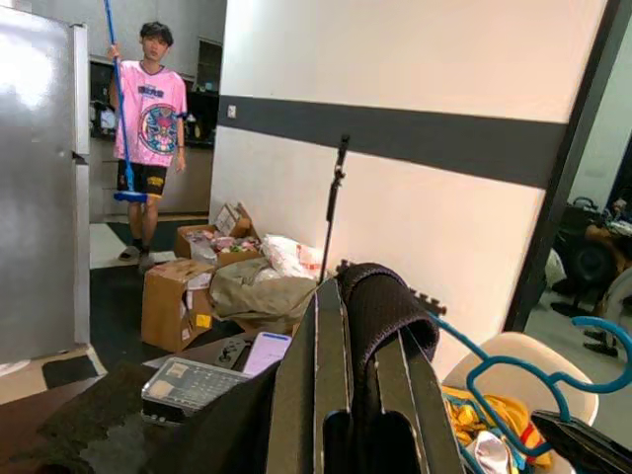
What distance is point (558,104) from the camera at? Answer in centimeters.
131.5 centimeters
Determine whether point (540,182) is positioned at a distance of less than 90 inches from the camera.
yes
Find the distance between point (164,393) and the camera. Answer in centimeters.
54.9 centimeters
